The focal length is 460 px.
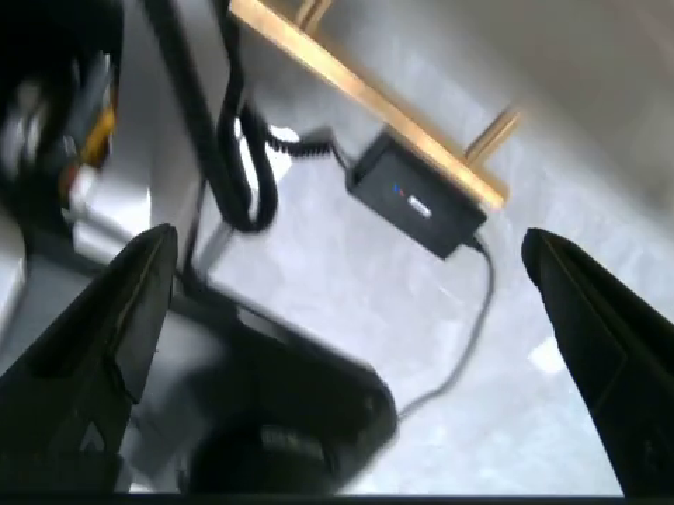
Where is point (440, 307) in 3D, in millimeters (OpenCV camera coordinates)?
(184, 100, 824)

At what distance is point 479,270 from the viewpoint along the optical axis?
2.574 feet

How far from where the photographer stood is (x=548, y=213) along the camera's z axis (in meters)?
0.71

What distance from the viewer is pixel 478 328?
84.5 cm

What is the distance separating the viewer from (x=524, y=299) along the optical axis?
80.7cm

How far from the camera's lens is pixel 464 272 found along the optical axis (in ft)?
2.56

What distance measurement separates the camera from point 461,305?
0.82 m

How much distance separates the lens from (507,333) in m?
0.87

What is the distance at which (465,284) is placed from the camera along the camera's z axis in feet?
2.60

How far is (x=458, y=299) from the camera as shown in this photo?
0.81 metres
